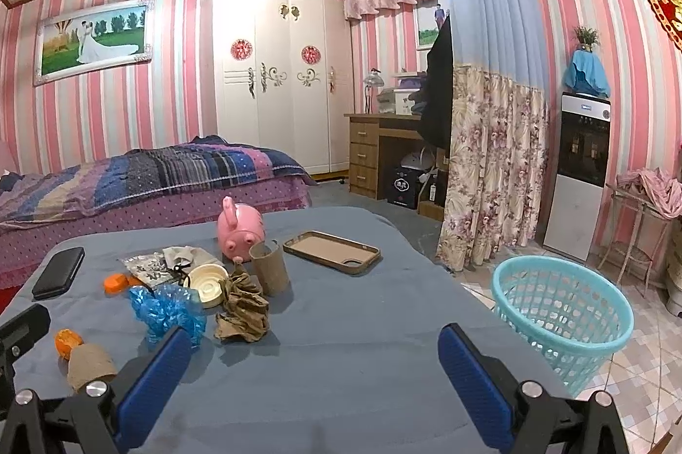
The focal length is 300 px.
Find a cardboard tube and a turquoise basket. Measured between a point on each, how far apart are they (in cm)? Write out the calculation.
Cardboard tube: pixel (268, 268), depth ≈ 35.9 cm
Turquoise basket: pixel (561, 313), depth ≈ 39.5 cm
Difference across the image ≈ 51.6 cm
Depth difference = 39.5 - 35.9 = 3.6 cm
Straight-line distance = √(difference across the image² + depth difference²) = √(51.6² + 3.6²) = 51.7 cm
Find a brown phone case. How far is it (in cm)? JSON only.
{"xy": [330, 252], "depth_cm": 47.0}
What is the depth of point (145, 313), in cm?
25.8
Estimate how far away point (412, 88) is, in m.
2.210
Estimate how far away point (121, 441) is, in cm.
5.2
